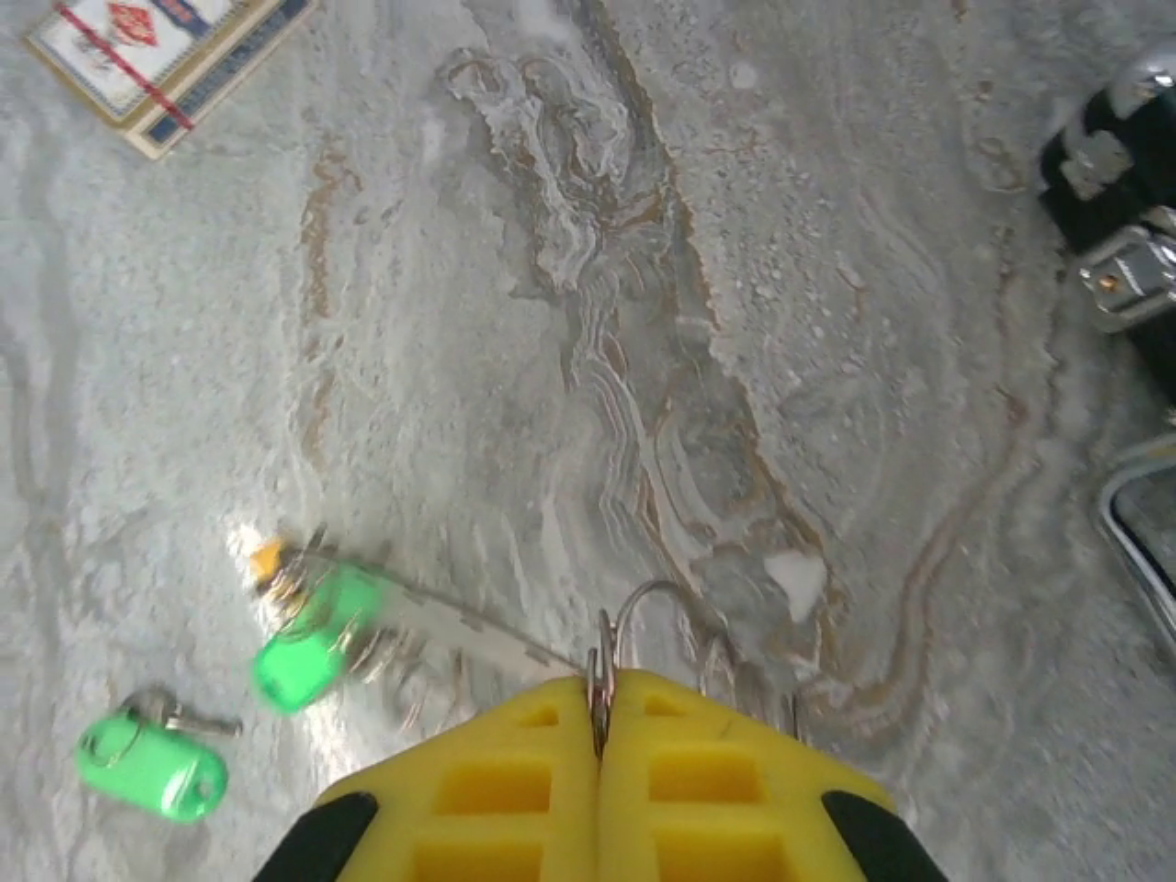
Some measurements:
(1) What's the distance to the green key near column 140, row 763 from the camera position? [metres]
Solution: 0.225 metres
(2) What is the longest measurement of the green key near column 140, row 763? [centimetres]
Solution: 4.9 centimetres
